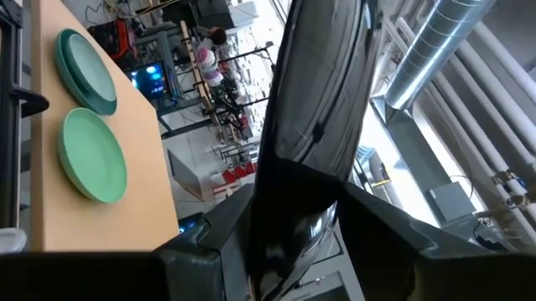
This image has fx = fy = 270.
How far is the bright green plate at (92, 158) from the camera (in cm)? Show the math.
True size ~ 23.4 cm
Edge pixels: (69, 112), (114, 201)
Apparent size = sqrt((114 - 69)**2 + (201 - 112)**2) = 100 px
Depth = focal length * true size / apparent size = 270 * 23.4 / 100 = 63.2 cm
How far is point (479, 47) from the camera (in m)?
1.962
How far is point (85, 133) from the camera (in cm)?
68.4
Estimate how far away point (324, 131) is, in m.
0.091
